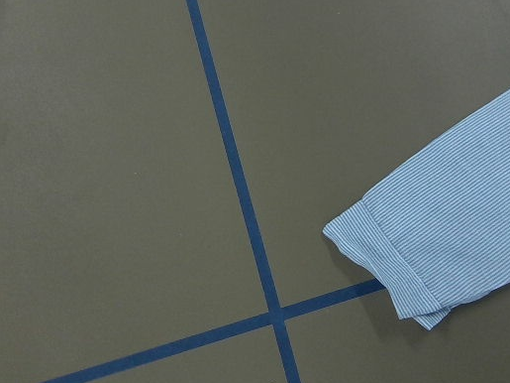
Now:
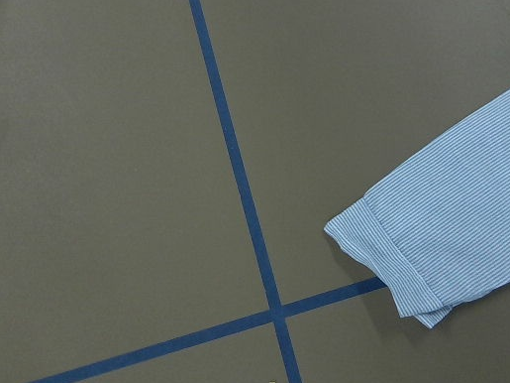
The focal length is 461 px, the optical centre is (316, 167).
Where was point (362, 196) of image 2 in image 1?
[361, 199]
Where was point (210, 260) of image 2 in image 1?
[209, 263]
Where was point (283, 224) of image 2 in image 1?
[282, 227]
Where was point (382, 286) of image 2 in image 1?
[381, 288]
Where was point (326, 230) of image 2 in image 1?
[324, 232]
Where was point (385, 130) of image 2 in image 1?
[383, 132]
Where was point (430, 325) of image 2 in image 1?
[429, 327]
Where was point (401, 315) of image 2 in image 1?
[400, 316]
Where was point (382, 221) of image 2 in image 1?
[381, 223]
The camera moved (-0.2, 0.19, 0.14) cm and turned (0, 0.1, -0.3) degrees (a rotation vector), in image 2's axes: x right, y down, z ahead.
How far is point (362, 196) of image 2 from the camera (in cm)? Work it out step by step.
In image 1: (361, 199)
Lens distortion: small
Corrected for the turn = (361, 199) rotated by (0, -0.1, 0.3) degrees = (360, 199)
Parallax in y = 199 - 196 = 3 px, too small to triangulate
Depth by eye ≈ 39.7 cm
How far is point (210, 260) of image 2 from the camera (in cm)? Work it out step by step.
In image 1: (209, 263)
Lens distortion: small
Corrected for the turn = (209, 263) rotated by (0, -0.1, 0.3) degrees = (208, 262)
Parallax in x = 208 - 210 = -2 px, too small to triangulate
Depth by eye ≈ 38.6 cm
